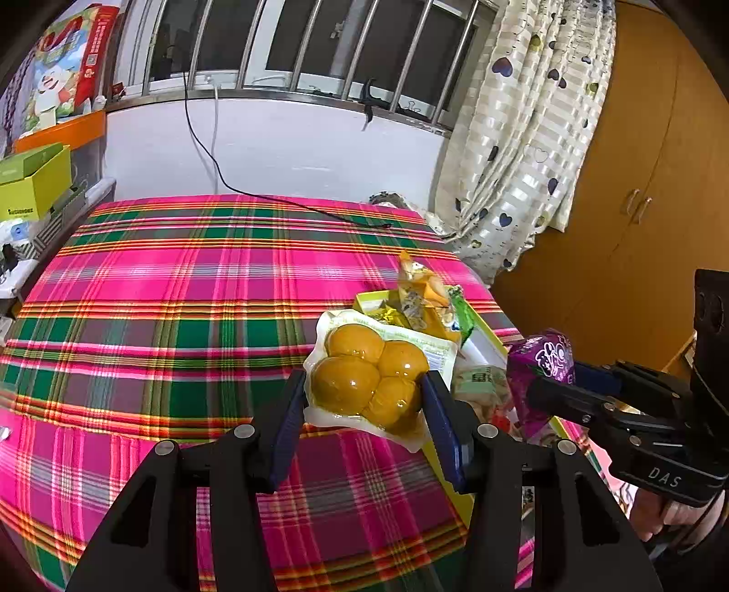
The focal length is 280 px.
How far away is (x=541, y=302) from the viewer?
922 millimetres

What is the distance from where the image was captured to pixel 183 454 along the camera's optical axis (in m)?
0.064

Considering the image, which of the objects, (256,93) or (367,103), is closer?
(256,93)

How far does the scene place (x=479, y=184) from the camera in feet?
2.486

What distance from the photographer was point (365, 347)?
0.124 metres

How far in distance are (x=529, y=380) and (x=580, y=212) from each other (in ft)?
3.241

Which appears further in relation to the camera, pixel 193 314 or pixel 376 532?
pixel 193 314

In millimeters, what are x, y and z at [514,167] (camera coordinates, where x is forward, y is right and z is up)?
(688, 464, 423)

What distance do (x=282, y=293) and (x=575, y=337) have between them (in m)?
0.978

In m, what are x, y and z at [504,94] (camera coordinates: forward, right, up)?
(0.544, 0.401, 0.598)

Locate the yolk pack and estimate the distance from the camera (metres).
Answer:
[372,374], 0.115 metres

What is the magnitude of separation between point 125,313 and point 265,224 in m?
0.276

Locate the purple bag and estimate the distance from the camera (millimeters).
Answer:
(542, 364), 126 millimeters

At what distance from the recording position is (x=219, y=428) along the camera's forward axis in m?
0.193

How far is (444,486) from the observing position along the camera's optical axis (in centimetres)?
20.0

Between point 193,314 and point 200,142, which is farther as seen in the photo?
point 200,142

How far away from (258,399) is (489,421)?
0.201 metres

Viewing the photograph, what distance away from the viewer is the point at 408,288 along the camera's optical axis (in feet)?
0.960

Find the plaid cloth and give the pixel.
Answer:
(160, 319)

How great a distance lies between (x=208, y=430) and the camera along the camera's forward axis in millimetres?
188
